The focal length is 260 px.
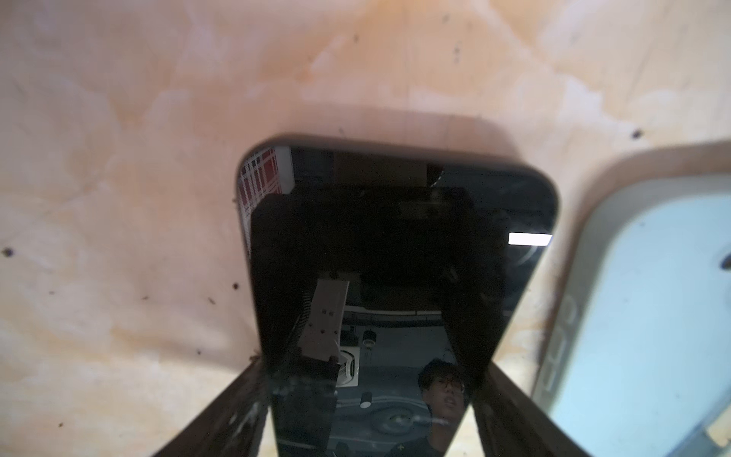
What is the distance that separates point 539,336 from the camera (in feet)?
0.288

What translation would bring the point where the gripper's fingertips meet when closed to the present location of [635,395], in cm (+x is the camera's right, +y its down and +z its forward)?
(10.3, 1.0, 0.5)

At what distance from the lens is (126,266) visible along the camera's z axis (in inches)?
2.95

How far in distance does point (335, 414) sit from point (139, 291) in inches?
2.85

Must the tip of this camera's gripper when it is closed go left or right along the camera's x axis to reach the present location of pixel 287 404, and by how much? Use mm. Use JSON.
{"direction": "left", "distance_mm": 27}

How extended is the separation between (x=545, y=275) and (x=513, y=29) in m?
0.061

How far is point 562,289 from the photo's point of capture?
0.079 m

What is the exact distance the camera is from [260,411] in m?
0.087

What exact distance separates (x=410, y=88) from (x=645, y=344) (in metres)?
0.111

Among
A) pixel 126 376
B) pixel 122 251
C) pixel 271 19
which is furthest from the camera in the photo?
pixel 126 376

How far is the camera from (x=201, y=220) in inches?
2.69

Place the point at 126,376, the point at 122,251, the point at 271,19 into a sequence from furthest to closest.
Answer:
the point at 126,376
the point at 122,251
the point at 271,19

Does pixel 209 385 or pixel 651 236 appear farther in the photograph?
pixel 209 385

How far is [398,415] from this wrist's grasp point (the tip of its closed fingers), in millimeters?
15

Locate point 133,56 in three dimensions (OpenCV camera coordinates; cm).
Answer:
(-4.8, -3.2, 5.2)

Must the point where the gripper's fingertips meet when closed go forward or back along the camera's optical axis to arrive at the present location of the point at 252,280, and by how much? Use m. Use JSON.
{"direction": "back", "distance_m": 0.028}

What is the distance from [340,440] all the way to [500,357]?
65 mm

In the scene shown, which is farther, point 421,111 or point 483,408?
point 483,408

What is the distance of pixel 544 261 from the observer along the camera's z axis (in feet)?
0.243

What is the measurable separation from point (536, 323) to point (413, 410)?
49 millimetres

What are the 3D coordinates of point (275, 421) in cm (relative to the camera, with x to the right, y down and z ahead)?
(-3.3, 6.4, 9.0)

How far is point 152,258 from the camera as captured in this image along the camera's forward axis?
0.242 feet

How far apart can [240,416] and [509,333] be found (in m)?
0.087

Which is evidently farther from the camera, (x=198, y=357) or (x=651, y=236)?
(x=198, y=357)

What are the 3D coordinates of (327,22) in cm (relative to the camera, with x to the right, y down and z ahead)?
(-0.9, -3.7, 5.0)

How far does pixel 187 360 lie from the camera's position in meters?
0.093

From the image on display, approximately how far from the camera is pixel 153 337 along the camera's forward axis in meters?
0.088
